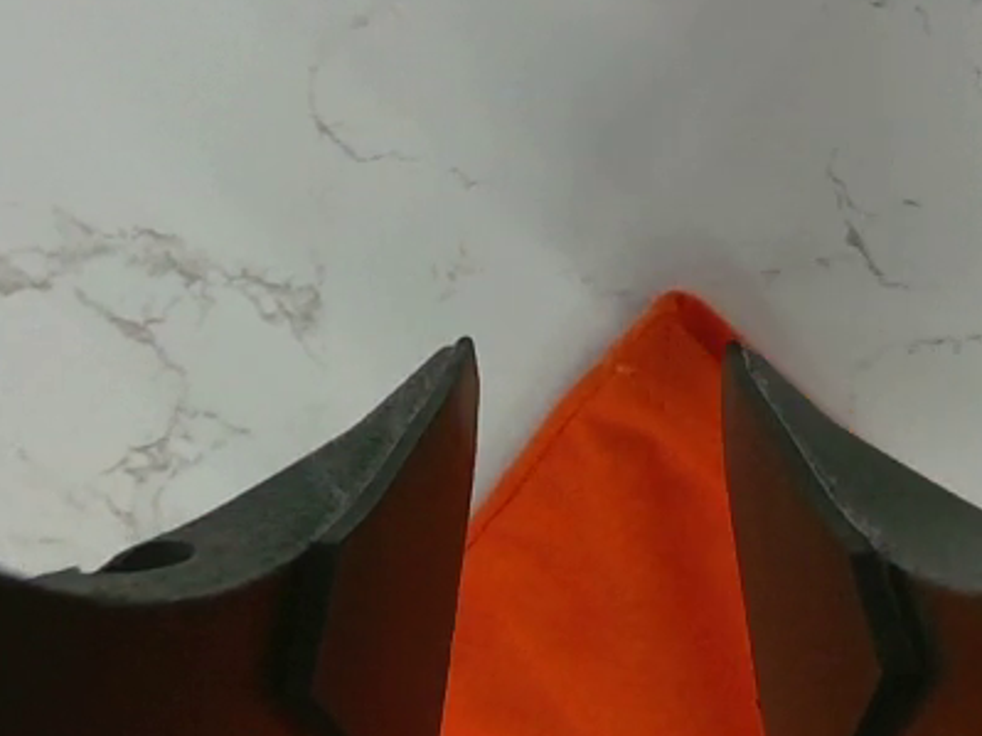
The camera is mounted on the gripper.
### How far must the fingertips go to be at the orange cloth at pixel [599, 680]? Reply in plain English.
Right now, the orange cloth at pixel [599, 680] is 2.9 inches from the gripper tips.

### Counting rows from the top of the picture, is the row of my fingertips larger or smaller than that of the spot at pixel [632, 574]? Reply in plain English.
The row number is smaller for the fingertips.

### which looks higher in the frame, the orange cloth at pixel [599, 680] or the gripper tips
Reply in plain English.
In the frame, the gripper tips appear higher than the orange cloth at pixel [599, 680].

